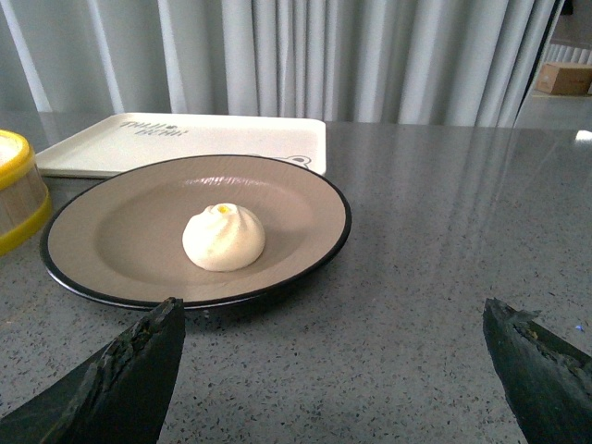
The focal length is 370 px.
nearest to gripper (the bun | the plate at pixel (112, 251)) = the bun
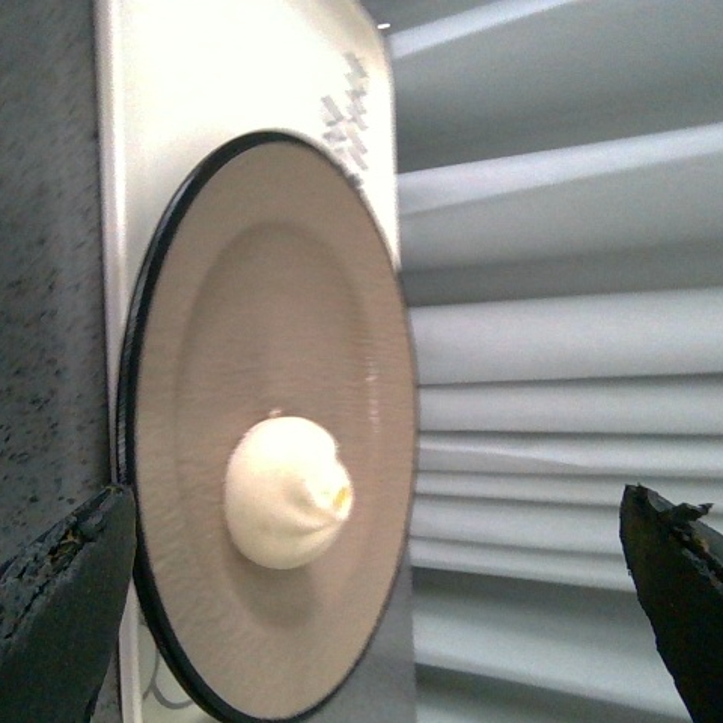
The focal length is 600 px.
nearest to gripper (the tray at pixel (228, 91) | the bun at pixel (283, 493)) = the bun
